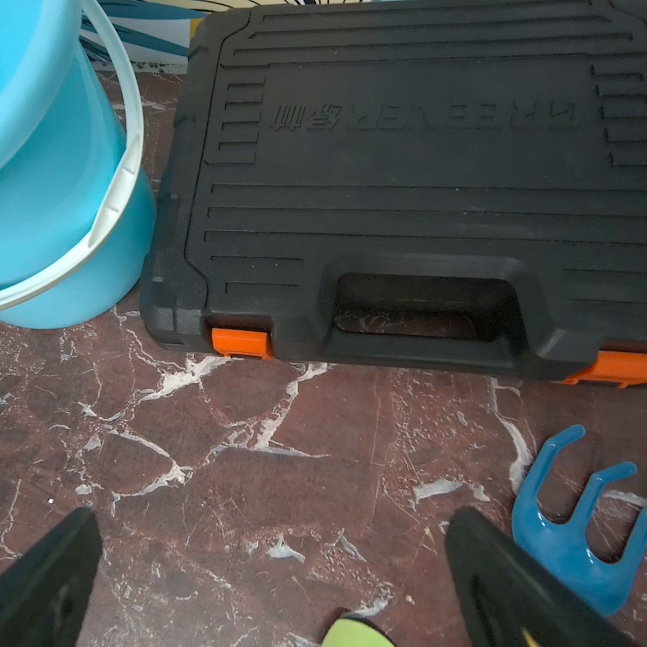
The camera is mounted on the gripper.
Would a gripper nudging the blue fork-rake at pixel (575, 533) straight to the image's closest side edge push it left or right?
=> Right
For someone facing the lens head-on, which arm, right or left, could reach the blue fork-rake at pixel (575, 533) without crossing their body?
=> Left
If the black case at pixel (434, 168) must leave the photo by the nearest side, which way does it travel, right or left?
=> Right
